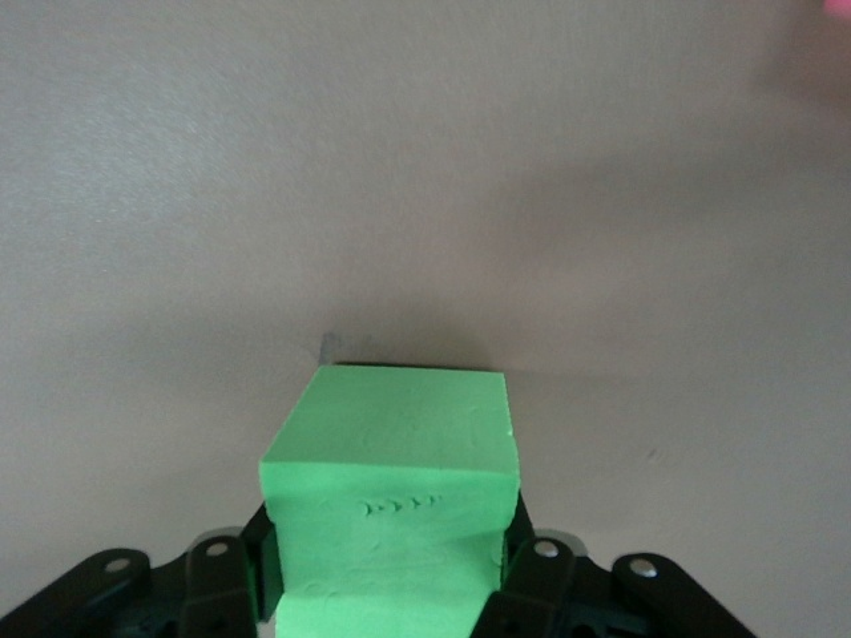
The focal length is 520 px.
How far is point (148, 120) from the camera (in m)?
0.160
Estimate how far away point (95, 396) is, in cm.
19.0
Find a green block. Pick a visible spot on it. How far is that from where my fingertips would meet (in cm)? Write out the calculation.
Where the fingertips would meet: pixel (397, 519), depth ≈ 16.4 cm
Green block: pixel (391, 468), depth ≈ 12.0 cm
Forward = object depth − fingertip depth = 12.0 − 16.4 = -4.4 cm
Right of the fingertips ≈ 0.1 cm
Down from the fingertips ≈ -2.9 cm
Distance = √(forward² + right² + down²) = √((-4.4)² + 0.1² + (-2.9)²) = 5.3 cm
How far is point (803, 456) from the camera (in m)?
0.177
